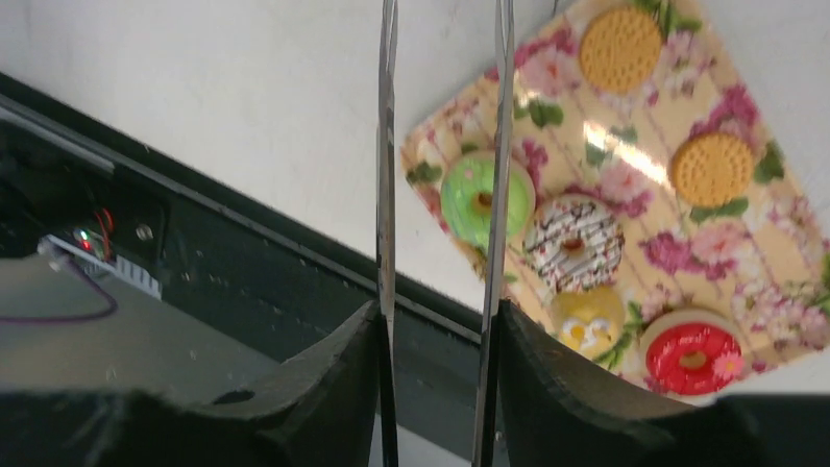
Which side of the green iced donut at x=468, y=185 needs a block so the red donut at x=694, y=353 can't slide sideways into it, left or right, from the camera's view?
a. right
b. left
a. right
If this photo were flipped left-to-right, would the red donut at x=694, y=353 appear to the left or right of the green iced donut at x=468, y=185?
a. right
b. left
b. left
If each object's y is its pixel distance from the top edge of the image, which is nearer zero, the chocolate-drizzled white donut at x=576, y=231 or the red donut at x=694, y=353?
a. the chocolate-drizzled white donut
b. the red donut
a. the chocolate-drizzled white donut
